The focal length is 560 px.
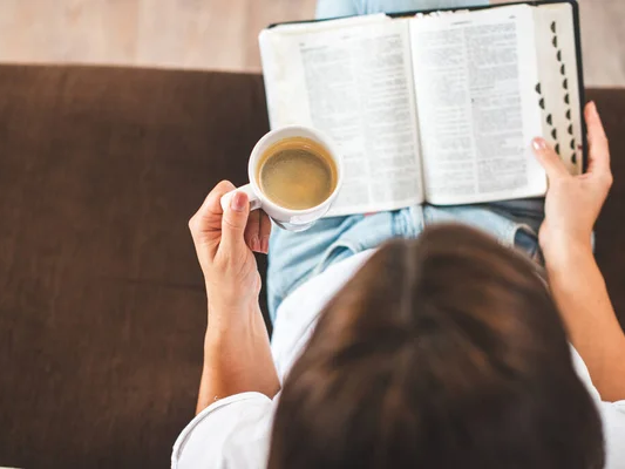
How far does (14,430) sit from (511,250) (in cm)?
73

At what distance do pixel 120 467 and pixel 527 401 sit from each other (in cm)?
63

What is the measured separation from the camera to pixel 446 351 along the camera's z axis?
0.36m

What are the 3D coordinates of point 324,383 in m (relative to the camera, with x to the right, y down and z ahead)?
(0.01, 0.10, 0.37)

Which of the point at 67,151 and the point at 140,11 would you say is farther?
the point at 140,11

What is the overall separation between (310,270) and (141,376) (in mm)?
293

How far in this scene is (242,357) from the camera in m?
0.68

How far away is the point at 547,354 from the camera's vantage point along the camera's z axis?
0.38 metres

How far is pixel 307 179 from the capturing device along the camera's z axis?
0.63 meters

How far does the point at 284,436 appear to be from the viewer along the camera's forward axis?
384 mm

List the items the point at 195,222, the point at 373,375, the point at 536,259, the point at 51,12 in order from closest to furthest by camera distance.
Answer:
the point at 373,375, the point at 195,222, the point at 536,259, the point at 51,12

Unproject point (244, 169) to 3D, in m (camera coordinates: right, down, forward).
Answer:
(-0.11, -0.10, 0.90)

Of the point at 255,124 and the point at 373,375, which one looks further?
the point at 255,124

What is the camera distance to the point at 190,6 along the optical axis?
1.31 meters

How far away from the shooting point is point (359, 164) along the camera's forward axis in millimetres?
825

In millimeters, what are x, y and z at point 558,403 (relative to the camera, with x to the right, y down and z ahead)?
(165, 114, 378)

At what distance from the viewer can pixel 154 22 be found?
4.29 ft

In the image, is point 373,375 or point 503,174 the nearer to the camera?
point 373,375

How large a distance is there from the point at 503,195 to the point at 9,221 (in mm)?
749

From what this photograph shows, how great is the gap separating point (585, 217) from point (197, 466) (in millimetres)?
592

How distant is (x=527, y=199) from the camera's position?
2.73ft

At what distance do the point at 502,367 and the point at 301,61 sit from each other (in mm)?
585

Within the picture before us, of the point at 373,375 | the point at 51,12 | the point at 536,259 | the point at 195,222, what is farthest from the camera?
the point at 51,12
